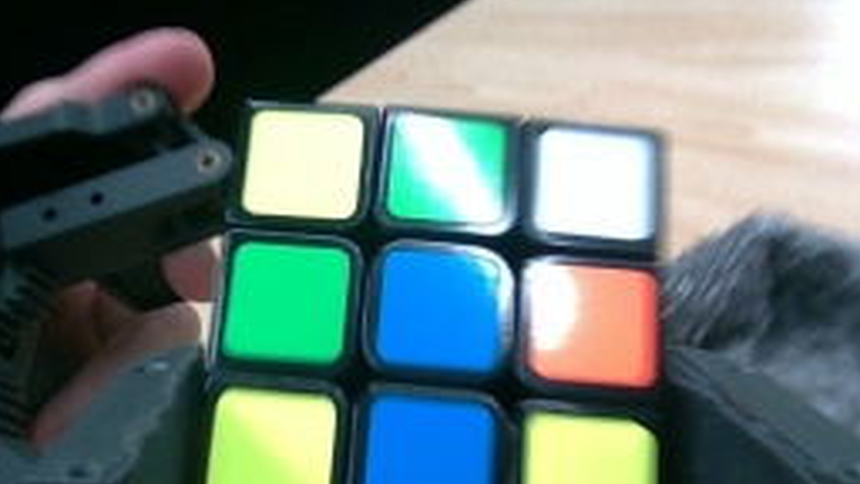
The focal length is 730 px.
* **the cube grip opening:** 0.016m.
